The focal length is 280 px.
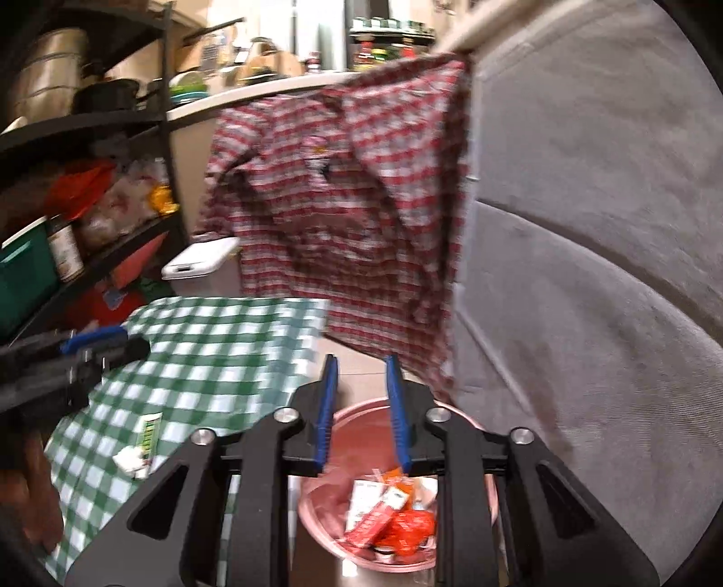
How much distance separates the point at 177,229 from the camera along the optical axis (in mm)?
796

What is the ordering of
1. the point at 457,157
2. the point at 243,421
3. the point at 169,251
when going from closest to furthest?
the point at 243,421 < the point at 457,157 < the point at 169,251

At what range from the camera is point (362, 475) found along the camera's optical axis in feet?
1.382

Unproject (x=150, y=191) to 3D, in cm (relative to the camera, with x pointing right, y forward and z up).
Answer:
(-71.6, 69.1, 35.5)

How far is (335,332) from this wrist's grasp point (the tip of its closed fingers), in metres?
0.762

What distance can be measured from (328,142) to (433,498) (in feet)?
2.547

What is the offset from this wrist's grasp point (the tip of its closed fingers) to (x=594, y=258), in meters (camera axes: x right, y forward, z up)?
(0.178, 0.027, 0.066)

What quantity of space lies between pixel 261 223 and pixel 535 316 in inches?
31.52

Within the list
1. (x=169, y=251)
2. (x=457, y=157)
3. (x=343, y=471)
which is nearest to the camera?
(x=343, y=471)

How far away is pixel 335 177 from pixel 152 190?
65.2 cm

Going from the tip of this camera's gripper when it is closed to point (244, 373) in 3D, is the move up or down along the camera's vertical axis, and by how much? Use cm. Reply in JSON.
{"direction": "down", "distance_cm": 7.8}

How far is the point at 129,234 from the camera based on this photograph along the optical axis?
0.593 m

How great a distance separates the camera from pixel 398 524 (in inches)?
12.58

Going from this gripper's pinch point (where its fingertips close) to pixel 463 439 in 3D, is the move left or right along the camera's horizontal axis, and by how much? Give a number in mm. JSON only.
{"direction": "right", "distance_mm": 27}

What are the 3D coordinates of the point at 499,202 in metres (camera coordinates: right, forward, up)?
(0.178, 0.313, 0.122)

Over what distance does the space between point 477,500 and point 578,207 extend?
22.9 cm

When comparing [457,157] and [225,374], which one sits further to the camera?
[457,157]

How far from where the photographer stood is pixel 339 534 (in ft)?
1.115

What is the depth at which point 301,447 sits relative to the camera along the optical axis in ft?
0.227

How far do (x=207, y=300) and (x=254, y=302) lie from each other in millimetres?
119

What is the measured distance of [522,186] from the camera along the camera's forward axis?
25.4cm

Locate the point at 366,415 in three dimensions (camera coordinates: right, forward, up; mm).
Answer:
(7, 370, -169)

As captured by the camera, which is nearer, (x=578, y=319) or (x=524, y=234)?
(x=578, y=319)

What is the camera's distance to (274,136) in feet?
2.170

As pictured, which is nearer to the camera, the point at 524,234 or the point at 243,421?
the point at 524,234

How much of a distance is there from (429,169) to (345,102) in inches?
10.76

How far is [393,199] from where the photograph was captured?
490 mm
